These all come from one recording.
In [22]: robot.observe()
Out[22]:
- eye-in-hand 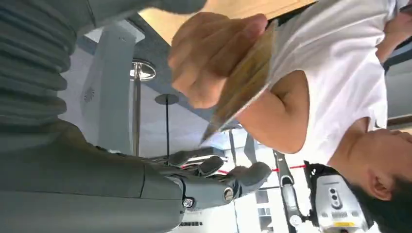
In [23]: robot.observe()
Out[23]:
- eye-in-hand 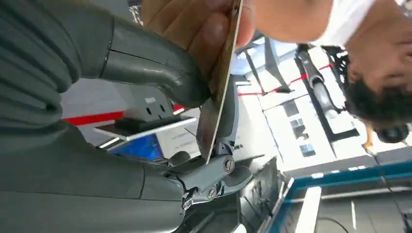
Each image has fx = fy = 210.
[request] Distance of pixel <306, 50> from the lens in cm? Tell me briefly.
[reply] The z-distance from the camera to pixel <306, 50> is 174 cm.
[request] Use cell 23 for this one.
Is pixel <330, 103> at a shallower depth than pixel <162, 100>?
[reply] No.
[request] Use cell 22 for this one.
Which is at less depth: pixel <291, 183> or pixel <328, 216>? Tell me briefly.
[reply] Of the two, pixel <291, 183> and pixel <328, 216>, the one nearest the camera is pixel <328, 216>.
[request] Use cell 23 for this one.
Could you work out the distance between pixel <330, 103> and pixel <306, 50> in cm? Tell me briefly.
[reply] From pixel <330, 103> to pixel <306, 50> it is 48 cm.
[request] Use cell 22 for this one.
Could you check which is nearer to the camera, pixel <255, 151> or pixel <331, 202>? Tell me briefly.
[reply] Of pixel <255, 151> and pixel <331, 202>, the one in front from the camera's view is pixel <331, 202>.
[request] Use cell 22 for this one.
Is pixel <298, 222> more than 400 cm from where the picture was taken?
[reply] No.
